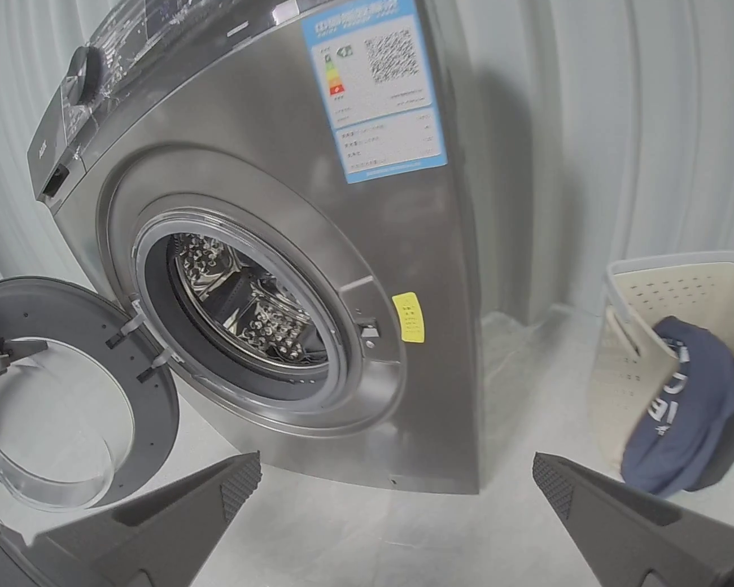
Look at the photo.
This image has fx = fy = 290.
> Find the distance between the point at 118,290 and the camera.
38.7 cm.
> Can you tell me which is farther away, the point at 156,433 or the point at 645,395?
The point at 156,433.
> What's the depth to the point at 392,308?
25.1 cm.
